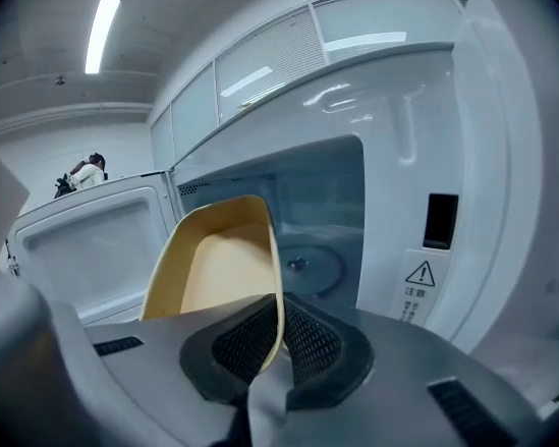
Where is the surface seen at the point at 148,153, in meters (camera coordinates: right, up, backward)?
(-2.539, 1.334, -2.267)

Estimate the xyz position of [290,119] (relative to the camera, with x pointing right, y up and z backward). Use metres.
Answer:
(0.006, 0.054, -0.071)

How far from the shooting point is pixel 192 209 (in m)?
0.261

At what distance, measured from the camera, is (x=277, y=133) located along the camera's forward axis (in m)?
0.079

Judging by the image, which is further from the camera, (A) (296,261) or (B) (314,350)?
(A) (296,261)

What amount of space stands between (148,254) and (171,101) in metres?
2.657

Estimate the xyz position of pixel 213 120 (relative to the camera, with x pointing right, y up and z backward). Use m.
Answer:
(-0.685, 1.055, -1.329)

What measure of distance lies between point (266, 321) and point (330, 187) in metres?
0.330

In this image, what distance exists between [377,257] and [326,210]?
324mm

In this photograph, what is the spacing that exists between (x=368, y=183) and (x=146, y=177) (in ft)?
0.982

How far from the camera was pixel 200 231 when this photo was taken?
0.181 m

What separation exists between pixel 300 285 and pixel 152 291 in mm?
192

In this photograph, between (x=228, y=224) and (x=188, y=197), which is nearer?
(x=228, y=224)

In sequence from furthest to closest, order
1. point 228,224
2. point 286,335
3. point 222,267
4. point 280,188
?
point 280,188 → point 228,224 → point 222,267 → point 286,335

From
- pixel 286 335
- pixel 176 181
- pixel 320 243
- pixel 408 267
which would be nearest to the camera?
pixel 408 267

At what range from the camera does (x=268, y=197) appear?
1.374 feet

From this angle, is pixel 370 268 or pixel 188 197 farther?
pixel 188 197

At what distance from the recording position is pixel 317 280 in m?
0.230

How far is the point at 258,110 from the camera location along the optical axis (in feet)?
0.264

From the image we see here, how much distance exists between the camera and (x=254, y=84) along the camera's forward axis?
100.0 cm

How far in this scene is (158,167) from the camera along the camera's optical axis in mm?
2277

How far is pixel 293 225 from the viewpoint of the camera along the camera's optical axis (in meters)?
0.449

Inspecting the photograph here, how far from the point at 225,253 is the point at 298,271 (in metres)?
0.143
